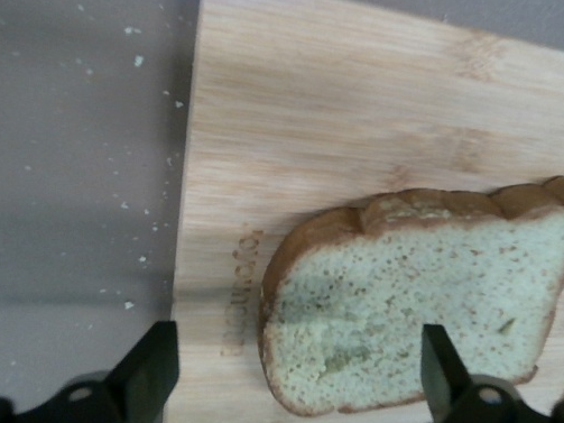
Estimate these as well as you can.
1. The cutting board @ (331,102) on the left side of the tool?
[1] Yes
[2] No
2
